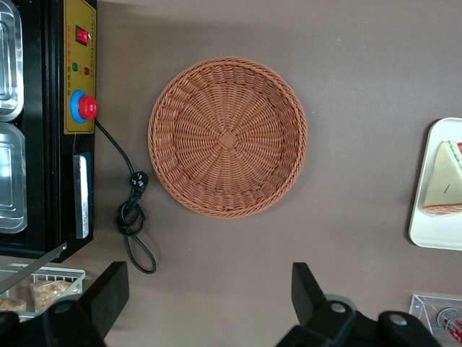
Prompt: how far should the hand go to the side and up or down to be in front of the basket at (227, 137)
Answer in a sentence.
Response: Move the gripper 0.2 inches to the right and 2.5 inches up.

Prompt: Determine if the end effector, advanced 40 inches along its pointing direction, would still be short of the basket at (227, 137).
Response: No

